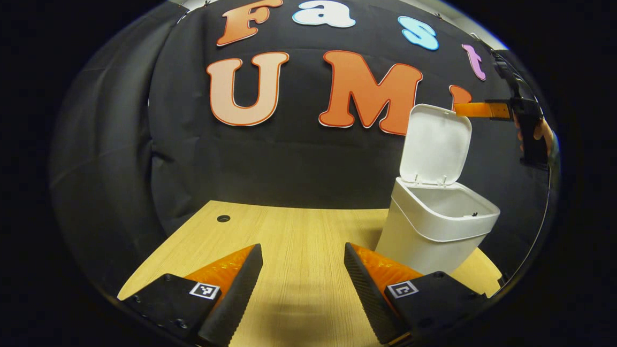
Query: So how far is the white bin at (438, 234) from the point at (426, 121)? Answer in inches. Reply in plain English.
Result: ~11.4 in
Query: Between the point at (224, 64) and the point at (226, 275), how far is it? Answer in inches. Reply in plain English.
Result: Around 26.3 in.
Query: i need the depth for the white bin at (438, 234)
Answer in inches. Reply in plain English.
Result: Depth: 7.6 in.
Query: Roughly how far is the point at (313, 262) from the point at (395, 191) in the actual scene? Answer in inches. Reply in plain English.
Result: Approximately 12.7 in.
